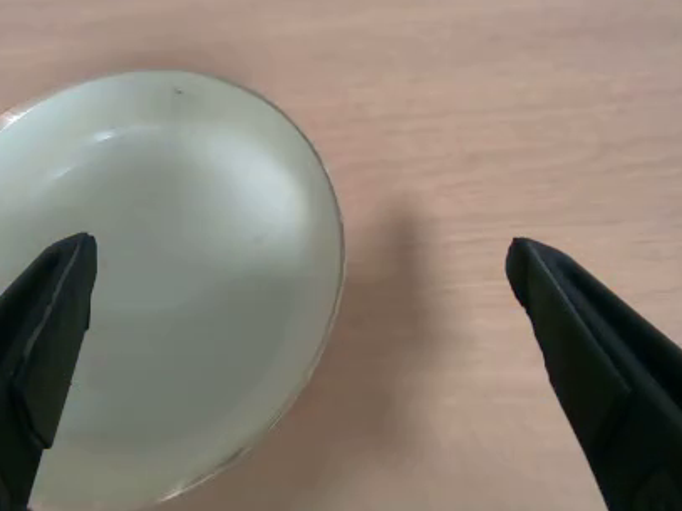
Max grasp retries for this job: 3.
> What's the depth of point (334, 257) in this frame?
~0.199 meters.
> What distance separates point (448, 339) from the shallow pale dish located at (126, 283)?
~0.122 meters.
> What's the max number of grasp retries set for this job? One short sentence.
The max is 3 grasp retries.
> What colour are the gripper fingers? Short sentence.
The gripper fingers are black.
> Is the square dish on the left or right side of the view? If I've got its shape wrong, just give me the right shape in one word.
Round
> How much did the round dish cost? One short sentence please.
I can't tell its price from the photo.
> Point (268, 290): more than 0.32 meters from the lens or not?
No.
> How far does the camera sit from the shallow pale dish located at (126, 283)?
~0.205 meters.
